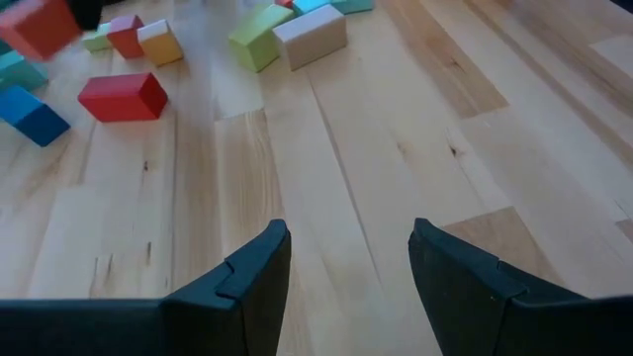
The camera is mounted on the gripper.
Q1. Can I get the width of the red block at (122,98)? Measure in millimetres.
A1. 39 mm.

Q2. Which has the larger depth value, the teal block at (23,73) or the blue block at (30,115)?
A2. The teal block.

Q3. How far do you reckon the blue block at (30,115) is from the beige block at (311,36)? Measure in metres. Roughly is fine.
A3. 0.25 m.

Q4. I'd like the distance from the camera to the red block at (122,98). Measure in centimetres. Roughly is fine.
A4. 27 cm.

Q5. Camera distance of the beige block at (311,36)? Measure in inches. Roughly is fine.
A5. 11 in.

